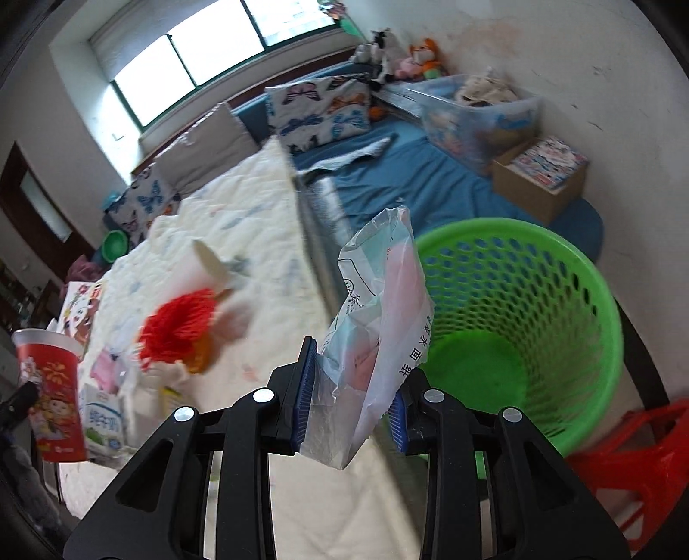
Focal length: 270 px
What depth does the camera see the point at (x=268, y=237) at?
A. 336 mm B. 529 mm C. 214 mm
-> A
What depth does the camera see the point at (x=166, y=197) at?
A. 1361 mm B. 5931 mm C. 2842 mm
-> A
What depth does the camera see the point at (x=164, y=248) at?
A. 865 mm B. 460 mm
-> B
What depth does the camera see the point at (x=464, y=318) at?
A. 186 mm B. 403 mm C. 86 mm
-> B
